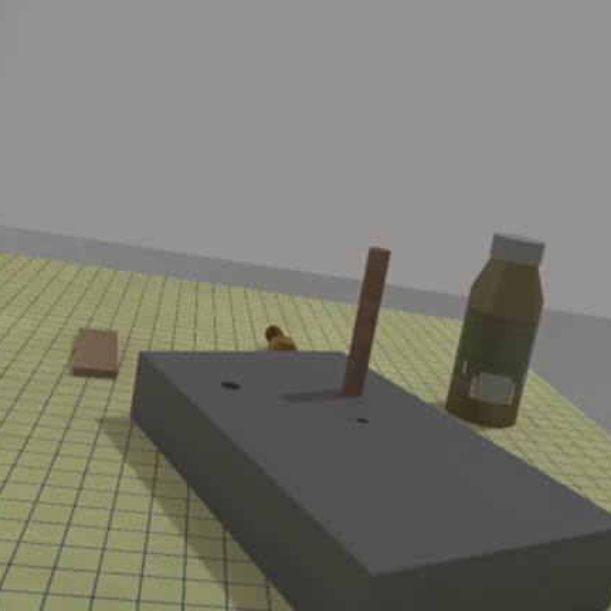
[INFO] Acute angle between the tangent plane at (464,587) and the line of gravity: 0°
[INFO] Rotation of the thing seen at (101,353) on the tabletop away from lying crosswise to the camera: 77°
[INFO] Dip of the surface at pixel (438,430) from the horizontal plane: 0°
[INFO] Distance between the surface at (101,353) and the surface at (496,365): 225mm
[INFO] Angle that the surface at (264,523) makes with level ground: 90°
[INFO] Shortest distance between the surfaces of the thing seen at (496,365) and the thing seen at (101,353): 193mm
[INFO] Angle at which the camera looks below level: 13°
